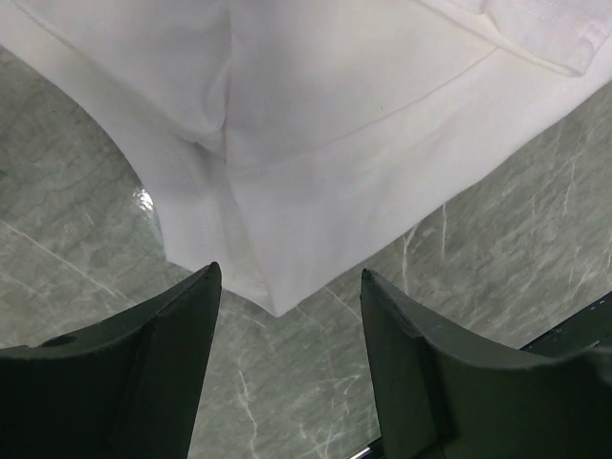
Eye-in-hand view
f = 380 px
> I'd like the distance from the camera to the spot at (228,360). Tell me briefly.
The spot at (228,360) has a depth from the camera of 249 mm.
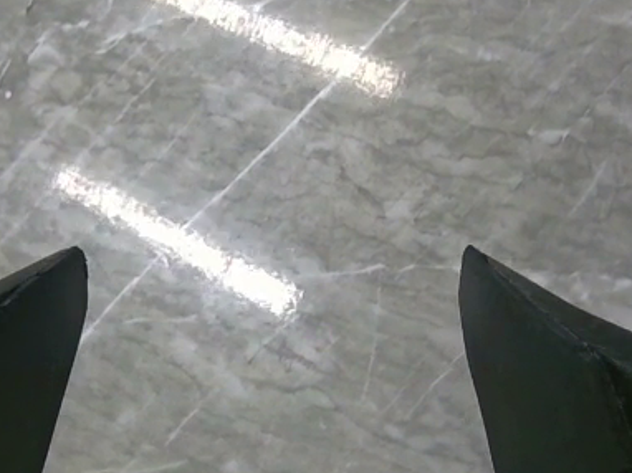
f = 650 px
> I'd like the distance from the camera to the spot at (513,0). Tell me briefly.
The spot at (513,0) has a depth from the camera of 297 mm.
